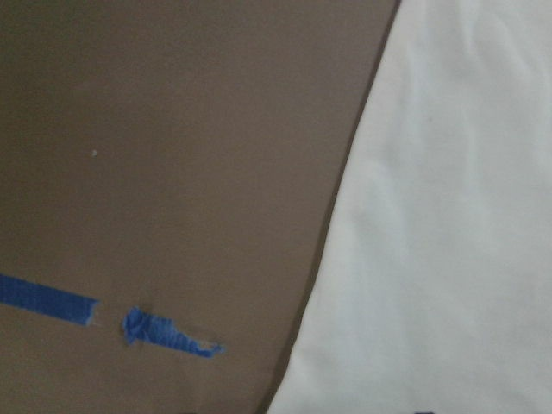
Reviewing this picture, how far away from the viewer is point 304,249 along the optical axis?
0.490 feet

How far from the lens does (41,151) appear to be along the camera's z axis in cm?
14.7

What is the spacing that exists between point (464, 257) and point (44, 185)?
0.519ft

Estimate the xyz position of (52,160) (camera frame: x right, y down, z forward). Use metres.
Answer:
(-0.082, -0.018, 0.147)

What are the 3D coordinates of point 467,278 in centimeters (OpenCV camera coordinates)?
(7.2, 2.6, 15.1)

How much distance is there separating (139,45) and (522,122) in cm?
14.6

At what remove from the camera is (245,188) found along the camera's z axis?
14.9 cm

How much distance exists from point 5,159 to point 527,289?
200 mm

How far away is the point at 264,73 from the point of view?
149mm

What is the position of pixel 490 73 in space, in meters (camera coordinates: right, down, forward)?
(0.081, -0.051, 0.151)

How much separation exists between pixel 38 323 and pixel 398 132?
0.494 ft

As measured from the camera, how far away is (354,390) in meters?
0.150

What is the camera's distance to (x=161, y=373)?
5.83 inches

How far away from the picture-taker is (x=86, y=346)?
0.147m

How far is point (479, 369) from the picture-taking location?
151mm

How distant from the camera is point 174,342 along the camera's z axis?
14.8cm

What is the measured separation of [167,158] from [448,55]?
11.2cm

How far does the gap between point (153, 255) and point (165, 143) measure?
1.64 inches
